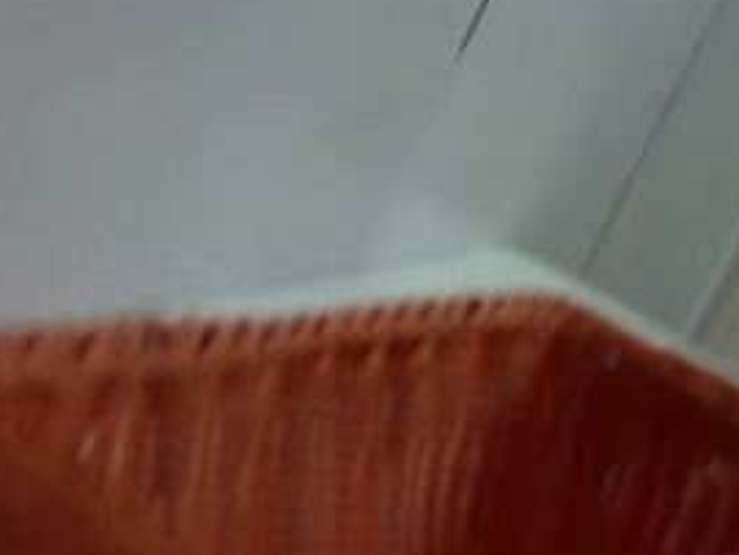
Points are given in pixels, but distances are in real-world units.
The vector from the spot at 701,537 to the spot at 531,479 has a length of 70mm.
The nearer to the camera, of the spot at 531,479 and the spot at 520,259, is the spot at 531,479.
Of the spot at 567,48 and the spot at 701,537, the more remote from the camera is the spot at 567,48.
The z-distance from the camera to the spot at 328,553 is 568mm.
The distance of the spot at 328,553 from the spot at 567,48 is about 505mm.
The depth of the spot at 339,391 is 547mm.
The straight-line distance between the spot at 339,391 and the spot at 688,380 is 149mm.
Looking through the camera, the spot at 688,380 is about 623mm away.
